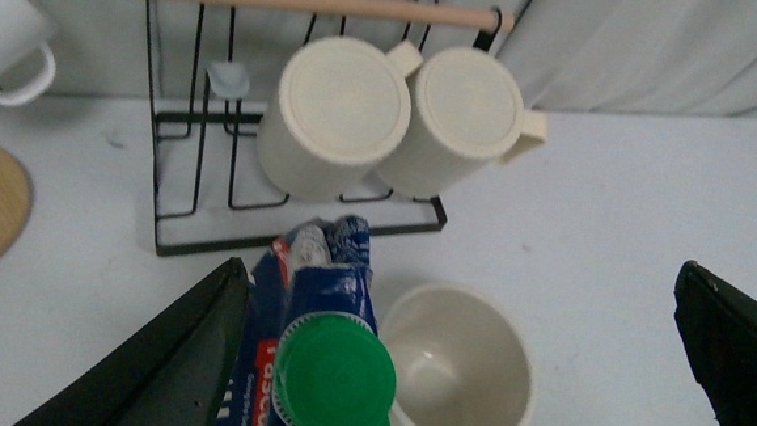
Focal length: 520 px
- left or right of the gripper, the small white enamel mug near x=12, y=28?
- left
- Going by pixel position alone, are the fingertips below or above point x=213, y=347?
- above
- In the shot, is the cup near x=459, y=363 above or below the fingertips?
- below
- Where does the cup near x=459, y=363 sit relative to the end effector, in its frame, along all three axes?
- 2.9 centimeters right, then 23.1 centimeters down, then 15.9 centimeters forward
